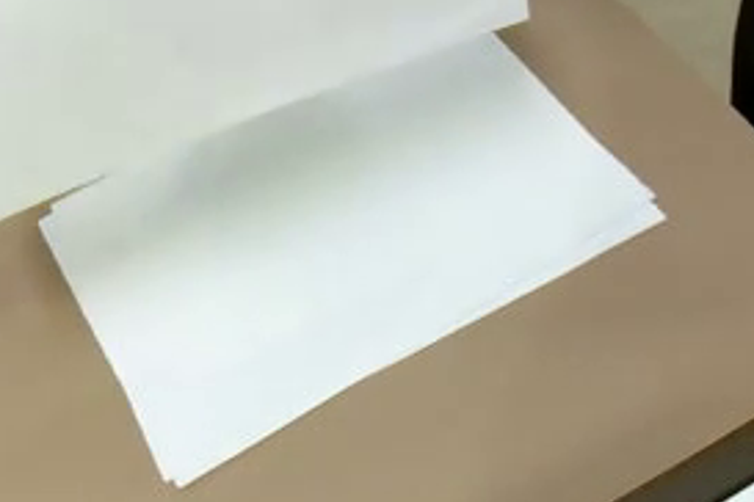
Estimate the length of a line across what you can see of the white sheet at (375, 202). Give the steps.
Real span ≈ 29.6 cm
Opposite edges: (105, 352), (557, 102)
Span in pixels = √((557 - 105)² + (352 - 102)²) = 517 px
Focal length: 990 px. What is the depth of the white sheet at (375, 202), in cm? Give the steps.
Depth = focal length × real span / span in pixels = 990 × 29.6 / 517 = 56.7 cm
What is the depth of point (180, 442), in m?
0.485
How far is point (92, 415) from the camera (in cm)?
49.9
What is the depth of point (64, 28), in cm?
39.7
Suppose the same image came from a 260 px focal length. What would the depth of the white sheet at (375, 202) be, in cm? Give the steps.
Depth = focal length × real span / span in pixels = 260 × 29.6 / 517 = 14.9 cm
